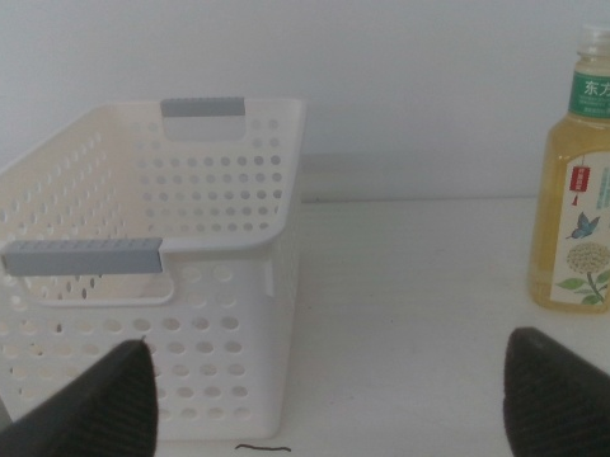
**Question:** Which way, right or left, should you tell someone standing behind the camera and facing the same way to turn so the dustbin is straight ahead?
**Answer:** Left.

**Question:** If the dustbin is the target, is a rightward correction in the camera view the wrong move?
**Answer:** Yes.

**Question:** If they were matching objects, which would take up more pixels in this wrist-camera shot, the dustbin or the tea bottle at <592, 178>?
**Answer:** The dustbin.

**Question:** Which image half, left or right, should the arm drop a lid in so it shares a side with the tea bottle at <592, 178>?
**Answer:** Right.

